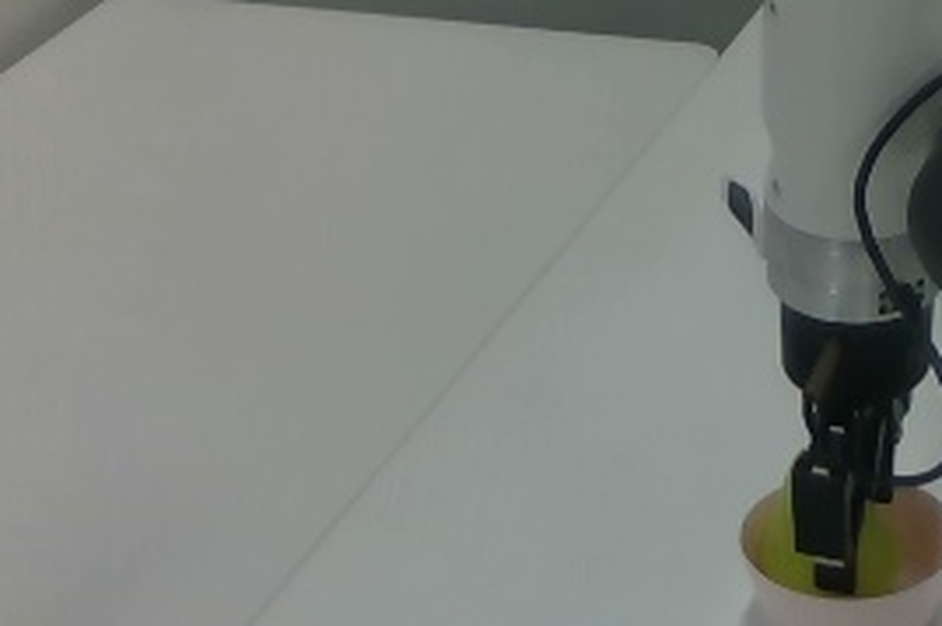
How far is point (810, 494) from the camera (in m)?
1.02
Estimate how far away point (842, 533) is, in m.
1.04
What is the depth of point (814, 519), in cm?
103.3
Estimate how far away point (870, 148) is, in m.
0.92
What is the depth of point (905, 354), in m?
1.01
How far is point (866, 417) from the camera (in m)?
1.05
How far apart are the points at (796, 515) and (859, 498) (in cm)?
4.0
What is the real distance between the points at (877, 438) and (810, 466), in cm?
4.8
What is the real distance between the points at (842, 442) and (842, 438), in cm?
0.2
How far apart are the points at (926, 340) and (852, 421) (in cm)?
5.2
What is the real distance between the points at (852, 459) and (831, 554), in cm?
4.7
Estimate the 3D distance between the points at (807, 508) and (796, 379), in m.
0.06
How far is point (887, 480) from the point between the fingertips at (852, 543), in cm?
4.1
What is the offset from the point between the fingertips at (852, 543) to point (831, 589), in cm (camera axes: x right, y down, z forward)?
-1.4, 2.3, -4.2
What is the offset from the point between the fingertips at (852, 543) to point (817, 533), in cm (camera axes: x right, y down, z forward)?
-2.3, -0.6, -7.2
